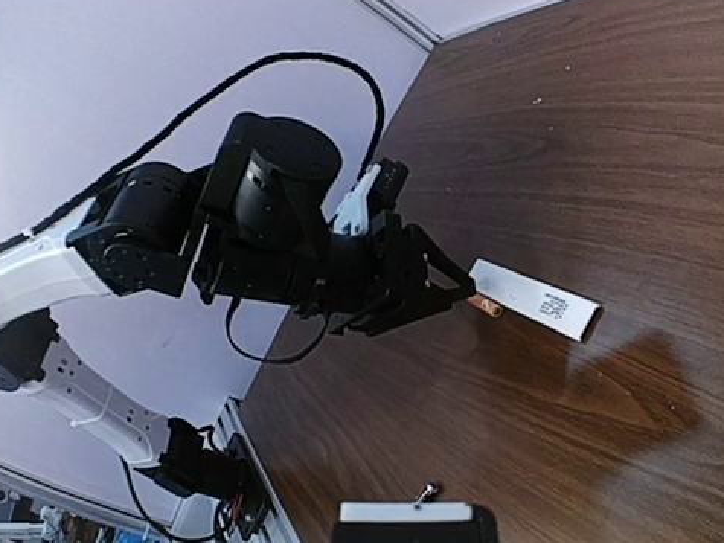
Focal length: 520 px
Relative to the camera, the spot at pixel column 615, row 159 sits at a depth of 375 millimeters.
The distance between the lens and the spot at pixel column 112, row 209 is 304 millimeters.
The spot at pixel column 142, row 325 appears at a camera distance of 779 millimeters.
